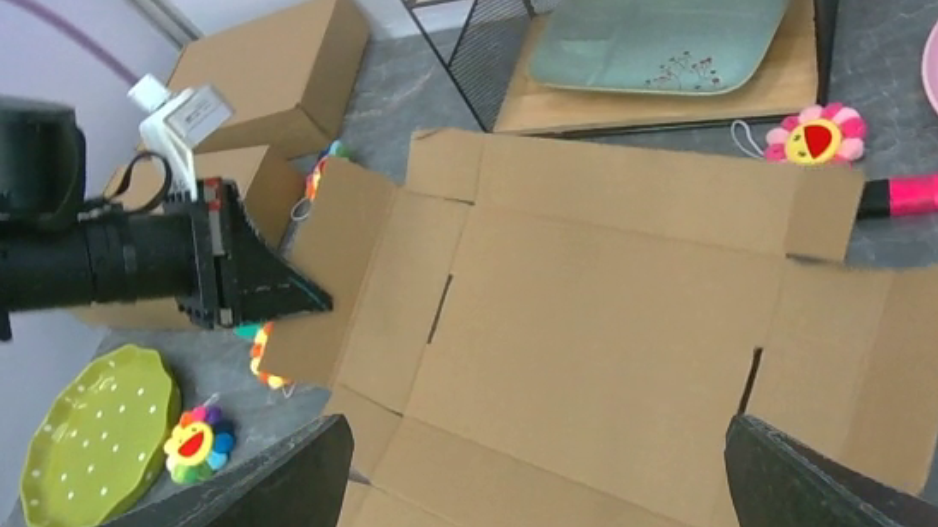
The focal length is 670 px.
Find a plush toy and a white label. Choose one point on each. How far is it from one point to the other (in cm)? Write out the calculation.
Plush toy: pixel (199, 445), depth ≈ 59.4 cm
White label: pixel (202, 112), depth ≈ 42.0 cm
Difference across the image ≈ 25.7 cm
Depth difference = 59.4 - 42.0 = 17.4 cm
Straight-line distance = sqrt(difference across the image^2 + depth difference^2) = sqrt(25.7^2 + 17.4^2) = 31.0 cm
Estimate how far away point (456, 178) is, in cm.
50.8
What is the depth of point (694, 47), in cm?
56.1
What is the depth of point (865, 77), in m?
0.51
